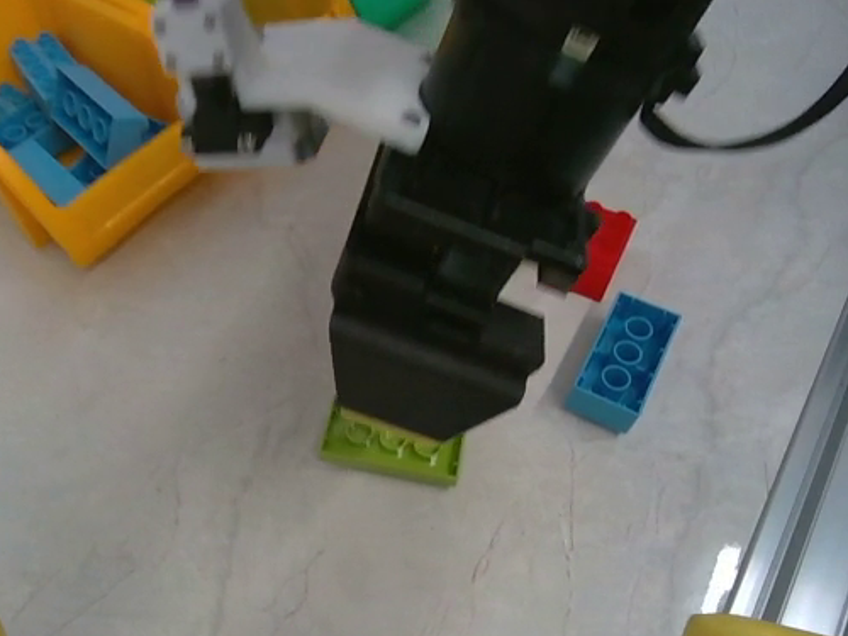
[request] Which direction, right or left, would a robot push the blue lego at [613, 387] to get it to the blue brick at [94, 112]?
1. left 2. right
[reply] 1
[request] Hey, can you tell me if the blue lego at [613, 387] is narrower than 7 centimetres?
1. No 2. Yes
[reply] 2
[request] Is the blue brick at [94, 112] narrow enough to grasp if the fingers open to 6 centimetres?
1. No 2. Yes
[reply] 2
